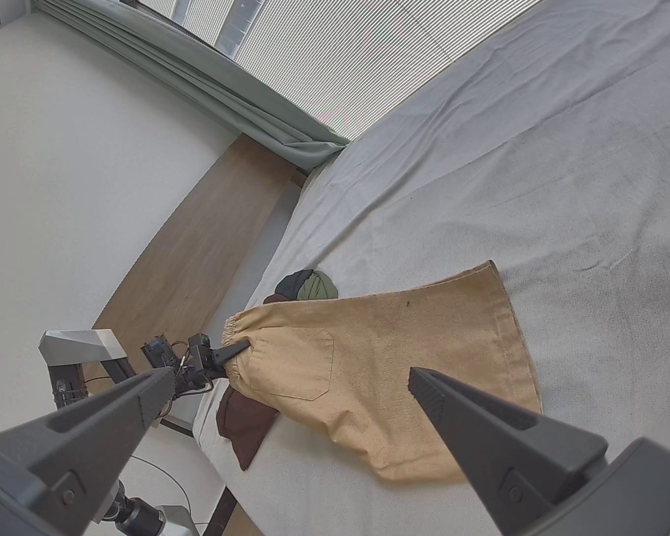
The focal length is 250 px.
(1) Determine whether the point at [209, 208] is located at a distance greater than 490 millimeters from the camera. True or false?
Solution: true
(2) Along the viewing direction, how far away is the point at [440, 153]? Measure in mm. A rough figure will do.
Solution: 577 millimeters
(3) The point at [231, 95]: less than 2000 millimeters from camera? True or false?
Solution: true
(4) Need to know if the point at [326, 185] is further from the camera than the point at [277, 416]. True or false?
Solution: true
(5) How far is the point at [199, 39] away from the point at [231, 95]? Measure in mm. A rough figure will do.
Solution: 393 millimeters
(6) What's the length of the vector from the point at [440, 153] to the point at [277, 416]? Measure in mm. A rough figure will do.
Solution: 712 millimeters
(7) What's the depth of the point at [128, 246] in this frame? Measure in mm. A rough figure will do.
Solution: 833 millimeters
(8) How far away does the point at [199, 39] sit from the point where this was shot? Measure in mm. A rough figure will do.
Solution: 896 millimeters
